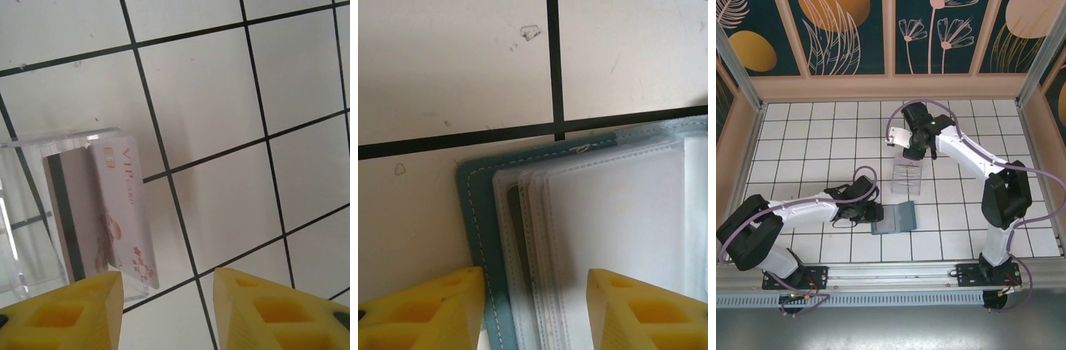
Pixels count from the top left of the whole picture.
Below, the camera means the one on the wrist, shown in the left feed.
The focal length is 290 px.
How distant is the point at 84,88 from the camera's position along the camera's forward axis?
0.20 metres

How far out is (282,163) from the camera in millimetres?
279

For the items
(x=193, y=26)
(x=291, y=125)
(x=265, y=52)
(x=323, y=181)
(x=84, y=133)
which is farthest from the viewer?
(x=323, y=181)

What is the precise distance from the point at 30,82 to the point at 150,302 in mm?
196

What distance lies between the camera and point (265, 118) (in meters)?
0.27

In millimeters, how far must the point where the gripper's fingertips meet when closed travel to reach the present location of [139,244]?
78

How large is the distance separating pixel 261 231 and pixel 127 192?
0.546 ft

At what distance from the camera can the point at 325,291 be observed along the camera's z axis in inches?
12.77

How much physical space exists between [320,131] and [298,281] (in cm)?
15.8

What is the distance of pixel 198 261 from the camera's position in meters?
0.26

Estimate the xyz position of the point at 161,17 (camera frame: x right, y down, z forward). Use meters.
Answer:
(-0.010, -0.119, 0.218)

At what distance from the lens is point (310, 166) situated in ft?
0.96

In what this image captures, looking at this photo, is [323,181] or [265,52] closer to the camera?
[265,52]

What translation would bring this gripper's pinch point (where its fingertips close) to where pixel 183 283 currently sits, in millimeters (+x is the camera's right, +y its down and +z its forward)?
(10, 61, 162)

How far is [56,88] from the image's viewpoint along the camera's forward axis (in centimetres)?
19.6

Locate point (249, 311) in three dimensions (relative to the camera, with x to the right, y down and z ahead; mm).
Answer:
(17, 30, 64)

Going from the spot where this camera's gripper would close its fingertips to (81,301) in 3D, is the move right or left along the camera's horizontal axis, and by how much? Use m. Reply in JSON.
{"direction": "left", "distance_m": 0.020}

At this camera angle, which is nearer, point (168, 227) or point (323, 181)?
point (168, 227)

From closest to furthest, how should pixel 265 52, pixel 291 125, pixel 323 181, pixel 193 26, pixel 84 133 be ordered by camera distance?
pixel 84 133 → pixel 193 26 → pixel 265 52 → pixel 291 125 → pixel 323 181

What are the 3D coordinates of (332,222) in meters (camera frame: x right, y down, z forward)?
(0.168, 0.050, 0.314)

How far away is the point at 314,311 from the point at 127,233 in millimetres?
125

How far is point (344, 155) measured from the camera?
1.011 ft

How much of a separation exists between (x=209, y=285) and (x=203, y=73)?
187 mm

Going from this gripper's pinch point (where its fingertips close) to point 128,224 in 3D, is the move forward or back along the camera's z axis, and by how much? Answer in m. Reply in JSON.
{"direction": "forward", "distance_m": 0.078}

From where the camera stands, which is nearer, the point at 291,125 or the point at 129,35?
the point at 129,35

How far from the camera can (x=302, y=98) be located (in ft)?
0.91

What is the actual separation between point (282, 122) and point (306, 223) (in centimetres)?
10.9
